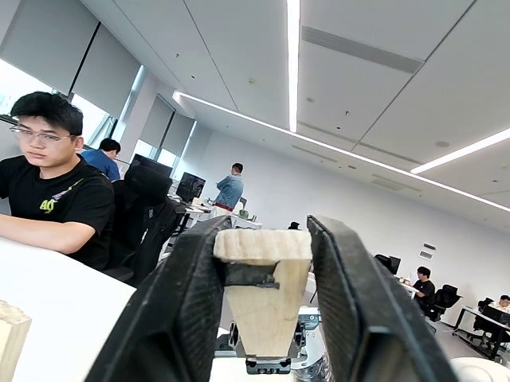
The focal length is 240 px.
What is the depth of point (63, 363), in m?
0.412
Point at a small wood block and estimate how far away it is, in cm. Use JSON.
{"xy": [264, 312], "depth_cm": 10.0}
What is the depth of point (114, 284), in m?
0.730
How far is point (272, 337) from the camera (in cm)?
11.7
